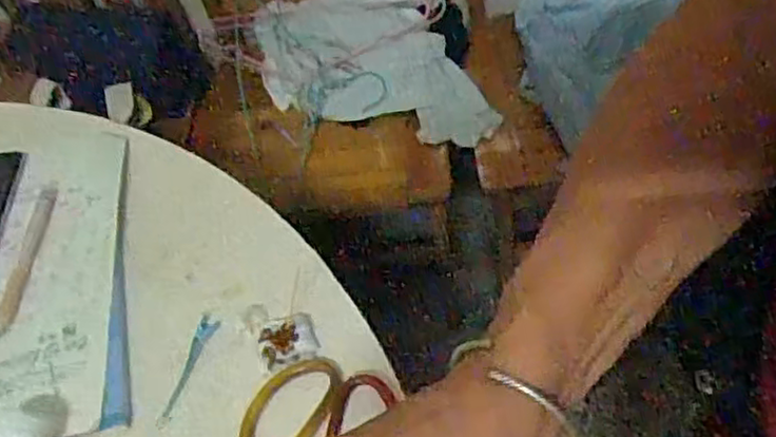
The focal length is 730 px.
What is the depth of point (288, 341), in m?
0.535
